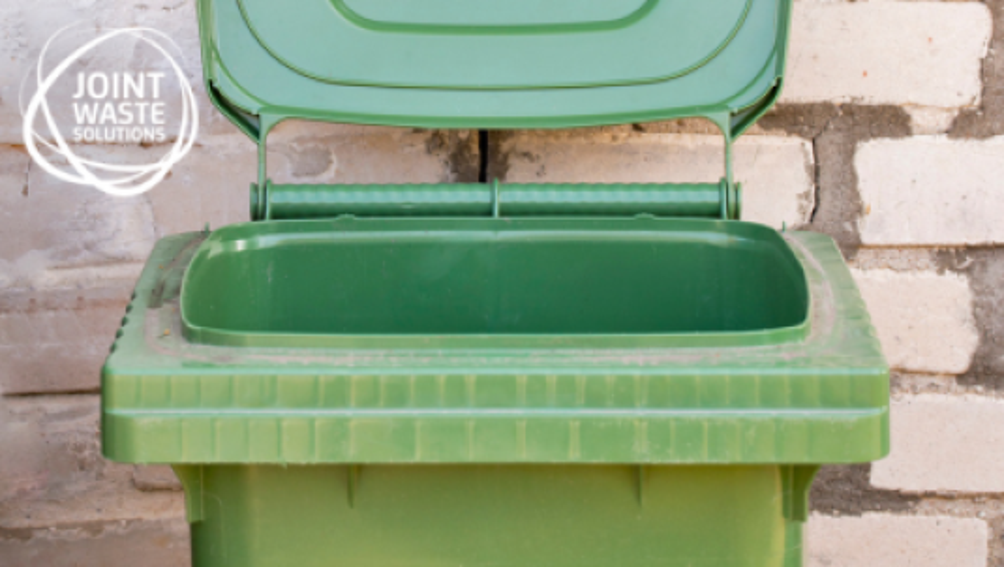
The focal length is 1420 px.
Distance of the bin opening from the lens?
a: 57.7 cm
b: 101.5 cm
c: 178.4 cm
b
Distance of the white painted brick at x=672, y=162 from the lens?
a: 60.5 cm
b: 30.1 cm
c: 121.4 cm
c
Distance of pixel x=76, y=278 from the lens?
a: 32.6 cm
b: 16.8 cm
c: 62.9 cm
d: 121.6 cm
d
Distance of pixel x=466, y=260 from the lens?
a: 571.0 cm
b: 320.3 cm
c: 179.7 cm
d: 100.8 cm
d
